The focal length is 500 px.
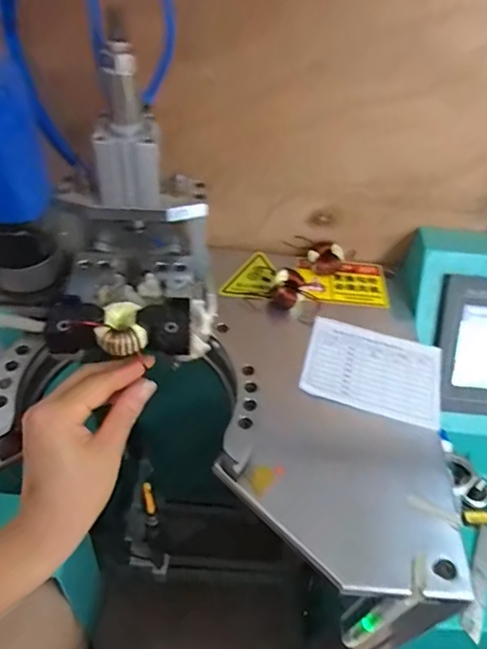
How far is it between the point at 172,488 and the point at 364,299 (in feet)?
2.191

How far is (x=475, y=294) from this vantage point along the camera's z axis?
535 millimetres

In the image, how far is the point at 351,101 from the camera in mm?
493

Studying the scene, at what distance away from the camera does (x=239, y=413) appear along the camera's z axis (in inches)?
15.87

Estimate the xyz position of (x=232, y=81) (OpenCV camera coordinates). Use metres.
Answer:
(-0.010, -0.223, 0.460)

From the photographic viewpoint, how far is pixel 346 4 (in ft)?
1.457

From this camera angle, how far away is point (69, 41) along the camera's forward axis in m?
0.456

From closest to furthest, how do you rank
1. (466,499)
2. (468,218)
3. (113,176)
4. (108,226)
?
(113,176)
(108,226)
(466,499)
(468,218)

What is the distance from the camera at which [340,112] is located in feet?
1.637

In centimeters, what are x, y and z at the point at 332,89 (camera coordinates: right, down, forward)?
(8.7, -22.9, 48.7)

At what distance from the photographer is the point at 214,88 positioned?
1.501 ft

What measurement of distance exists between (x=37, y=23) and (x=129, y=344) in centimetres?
29.5

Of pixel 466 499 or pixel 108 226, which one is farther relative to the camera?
pixel 466 499

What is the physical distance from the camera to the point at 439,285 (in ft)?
1.765

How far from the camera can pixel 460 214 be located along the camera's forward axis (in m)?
0.551

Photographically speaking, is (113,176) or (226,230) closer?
(113,176)

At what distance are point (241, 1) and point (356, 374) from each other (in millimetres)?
343

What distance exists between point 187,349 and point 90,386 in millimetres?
71

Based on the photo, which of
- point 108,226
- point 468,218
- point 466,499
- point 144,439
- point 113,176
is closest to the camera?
point 113,176

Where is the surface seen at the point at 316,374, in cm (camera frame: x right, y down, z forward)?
(7.0, 4.8, 47.7)

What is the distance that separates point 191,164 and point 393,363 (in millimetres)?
283

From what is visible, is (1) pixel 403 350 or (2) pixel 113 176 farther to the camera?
(1) pixel 403 350

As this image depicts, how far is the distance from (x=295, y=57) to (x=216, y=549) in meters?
1.086
